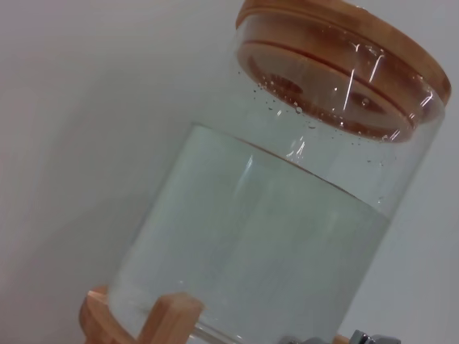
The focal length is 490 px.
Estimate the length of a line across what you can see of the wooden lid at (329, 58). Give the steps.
Real size ≈ 13.8 cm
Opposite edges: (239, 14), (438, 113)
Size in the image = √((438 − 239)² + (113 − 14)²) = 222 px
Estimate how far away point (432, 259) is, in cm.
62.9
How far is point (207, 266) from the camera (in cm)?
27.5
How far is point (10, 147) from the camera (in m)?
0.367
